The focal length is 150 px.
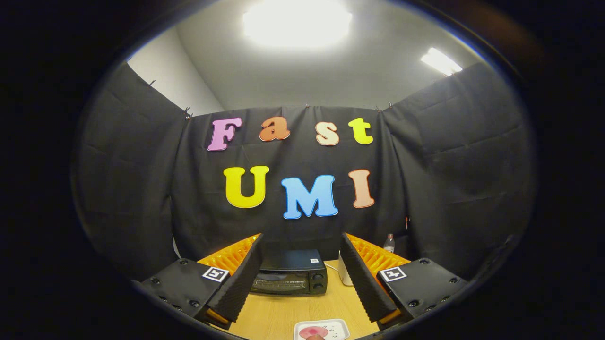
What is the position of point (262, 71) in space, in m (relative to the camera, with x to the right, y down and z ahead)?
(-0.628, -1.712, 1.653)

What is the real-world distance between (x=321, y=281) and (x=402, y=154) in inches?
42.67

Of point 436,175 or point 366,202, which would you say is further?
point 366,202

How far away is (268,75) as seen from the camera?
1729mm

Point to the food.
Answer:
(312, 331)

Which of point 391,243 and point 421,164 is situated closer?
point 391,243

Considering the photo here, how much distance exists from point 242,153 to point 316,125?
628 millimetres

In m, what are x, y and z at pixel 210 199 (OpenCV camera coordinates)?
(-0.672, 0.187, 0.920)

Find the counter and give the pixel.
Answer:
[283, 316]

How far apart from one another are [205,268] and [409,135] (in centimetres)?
128.4

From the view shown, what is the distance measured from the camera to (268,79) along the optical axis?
1.799 m

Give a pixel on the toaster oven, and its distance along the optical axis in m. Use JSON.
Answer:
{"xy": [289, 274], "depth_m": 0.439}

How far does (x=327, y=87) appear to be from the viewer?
1.926m

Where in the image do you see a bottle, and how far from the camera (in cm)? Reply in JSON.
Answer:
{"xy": [389, 242], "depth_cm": 63.8}

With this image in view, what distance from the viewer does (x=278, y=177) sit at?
1024 mm

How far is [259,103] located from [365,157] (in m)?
2.065

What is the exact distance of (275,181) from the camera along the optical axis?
1014 mm

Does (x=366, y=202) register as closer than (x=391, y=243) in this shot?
No

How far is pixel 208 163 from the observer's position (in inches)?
39.26

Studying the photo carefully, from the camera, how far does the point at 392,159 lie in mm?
1070

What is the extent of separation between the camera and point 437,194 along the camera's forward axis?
69.8cm

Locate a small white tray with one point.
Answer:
(338,327)
